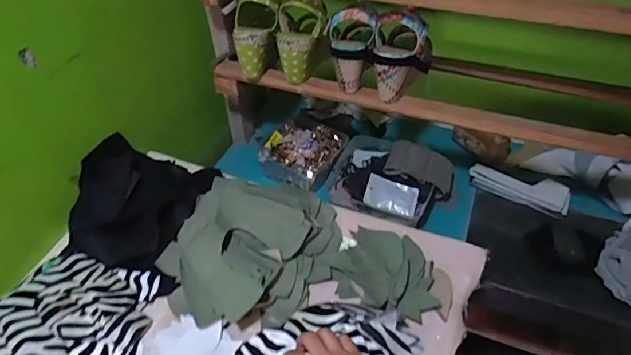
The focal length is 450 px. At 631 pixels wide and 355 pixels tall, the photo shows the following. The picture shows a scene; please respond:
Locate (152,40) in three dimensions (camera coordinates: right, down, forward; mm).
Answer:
(-303, -255, 839)

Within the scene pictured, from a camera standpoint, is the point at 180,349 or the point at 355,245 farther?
the point at 355,245

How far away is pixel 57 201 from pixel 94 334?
8.85 inches

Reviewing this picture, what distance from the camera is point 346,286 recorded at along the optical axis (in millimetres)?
650

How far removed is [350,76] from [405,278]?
0.342 metres

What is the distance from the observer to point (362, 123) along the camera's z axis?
3.742 feet

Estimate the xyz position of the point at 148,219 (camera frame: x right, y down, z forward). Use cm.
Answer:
(-25.5, 6.4, 68.9)

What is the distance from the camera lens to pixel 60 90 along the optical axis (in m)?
0.652

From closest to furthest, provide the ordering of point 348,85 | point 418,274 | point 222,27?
point 418,274
point 348,85
point 222,27

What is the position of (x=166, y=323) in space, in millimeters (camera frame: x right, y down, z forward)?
(-203, 199, 612)

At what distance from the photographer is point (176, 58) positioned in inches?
35.63

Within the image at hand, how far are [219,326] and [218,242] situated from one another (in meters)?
0.111

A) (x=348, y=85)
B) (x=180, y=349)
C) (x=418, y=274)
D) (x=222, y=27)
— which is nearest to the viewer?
(x=180, y=349)

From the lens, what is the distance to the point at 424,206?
84.9 centimetres

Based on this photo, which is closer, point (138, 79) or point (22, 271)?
point (22, 271)

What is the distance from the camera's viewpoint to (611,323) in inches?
28.51

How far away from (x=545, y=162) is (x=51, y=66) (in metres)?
0.956

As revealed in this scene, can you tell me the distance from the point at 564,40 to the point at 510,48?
10.6 cm

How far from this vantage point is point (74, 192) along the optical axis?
0.719m

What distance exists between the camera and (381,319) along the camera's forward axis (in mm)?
570

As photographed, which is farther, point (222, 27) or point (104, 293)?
point (222, 27)

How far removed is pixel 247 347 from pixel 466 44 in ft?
2.553

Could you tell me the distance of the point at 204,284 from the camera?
0.611 m
